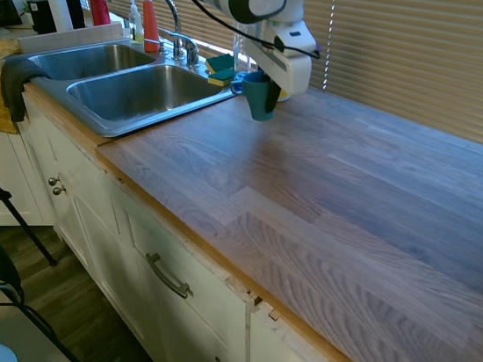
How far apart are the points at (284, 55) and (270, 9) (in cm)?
9.3
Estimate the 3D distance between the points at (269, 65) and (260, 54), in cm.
3.9
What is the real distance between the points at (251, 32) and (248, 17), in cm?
18.9
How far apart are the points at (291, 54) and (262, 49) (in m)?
0.12
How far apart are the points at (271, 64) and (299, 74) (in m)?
0.09
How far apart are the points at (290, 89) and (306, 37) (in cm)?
9.4
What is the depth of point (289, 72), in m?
0.62
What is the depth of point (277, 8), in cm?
55.1
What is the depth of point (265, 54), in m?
0.69
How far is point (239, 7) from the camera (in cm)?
52.4
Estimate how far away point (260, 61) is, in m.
0.72
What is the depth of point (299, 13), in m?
0.61
